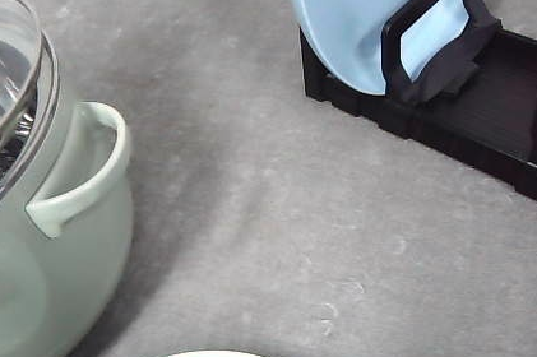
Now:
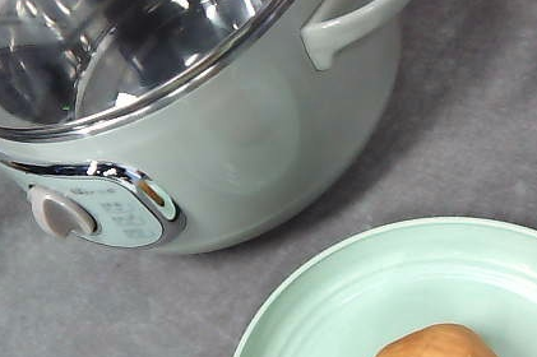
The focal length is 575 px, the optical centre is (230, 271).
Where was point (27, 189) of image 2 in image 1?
out of view
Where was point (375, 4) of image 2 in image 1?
[92, 182]
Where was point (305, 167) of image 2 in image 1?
[53, 323]
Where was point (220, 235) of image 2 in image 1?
out of view
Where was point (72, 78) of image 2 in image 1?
out of view
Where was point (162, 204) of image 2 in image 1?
out of view
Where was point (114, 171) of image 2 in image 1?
out of view
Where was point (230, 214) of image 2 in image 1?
out of view
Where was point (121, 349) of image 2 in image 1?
out of view
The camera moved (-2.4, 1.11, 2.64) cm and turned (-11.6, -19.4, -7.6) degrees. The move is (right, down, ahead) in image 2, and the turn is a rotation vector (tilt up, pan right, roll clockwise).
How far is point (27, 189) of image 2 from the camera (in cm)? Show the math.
Same point in image 1: out of view, so can't triangulate
Depth by eye ≈ 31.5 cm
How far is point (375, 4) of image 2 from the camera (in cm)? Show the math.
Same point in image 1: (92, 182)
Lens distortion: small
Without the rotation = (92, 182) rotated by (11.6, 19.4, 7.6) degrees = (309, 54)
Disparity in x = 309 - 375 = -66 px
Pixels from centre = 309 - 230 = 79 px
Depth = (focal length · move right - pixels from centre · move ahead) / disparity = (575 · (-2.4) - 79 · 2.64) / (-66) = (-1380 - 208.56) / (-66) = -1588.56 / (-66) = 24.1 cm
